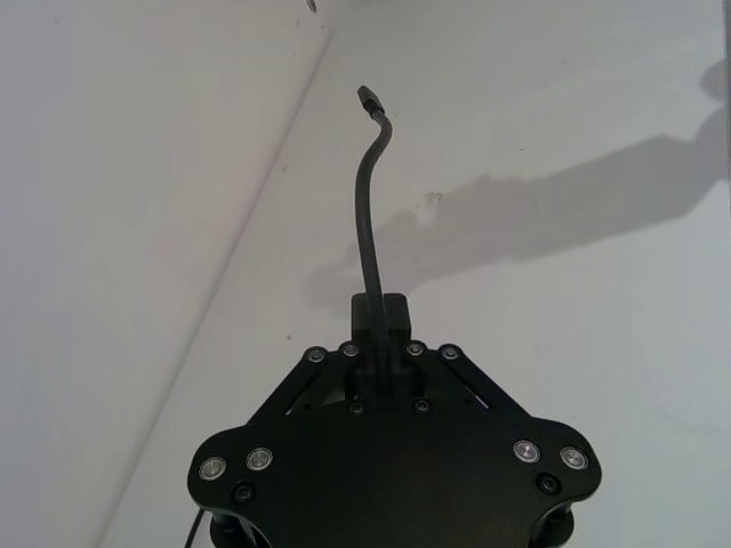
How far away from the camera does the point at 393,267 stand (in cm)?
43.7

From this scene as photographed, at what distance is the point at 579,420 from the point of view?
0.287 meters

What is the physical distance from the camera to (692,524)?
0.235 metres
